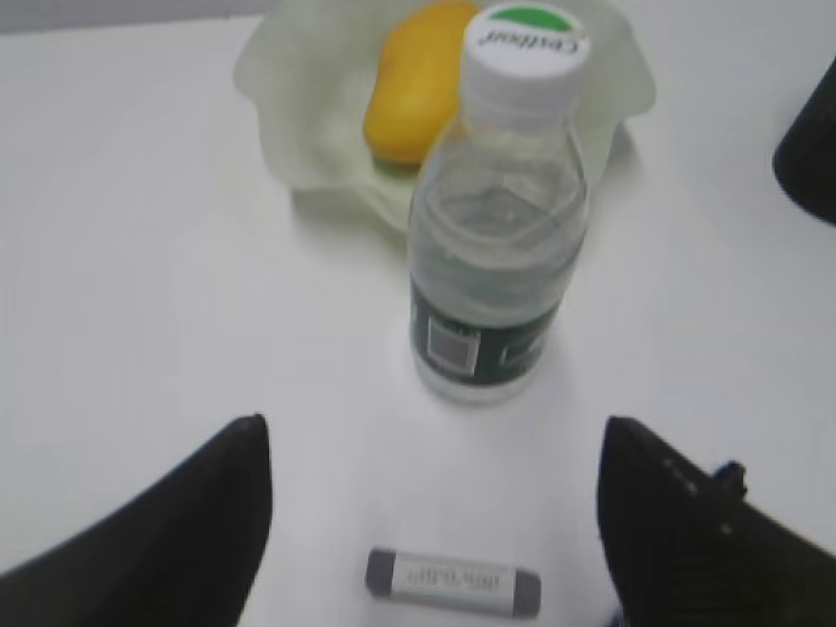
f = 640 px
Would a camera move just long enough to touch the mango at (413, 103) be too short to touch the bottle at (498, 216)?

no

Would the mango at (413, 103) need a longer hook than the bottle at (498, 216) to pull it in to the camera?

yes

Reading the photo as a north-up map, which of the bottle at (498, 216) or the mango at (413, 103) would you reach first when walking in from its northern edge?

the mango

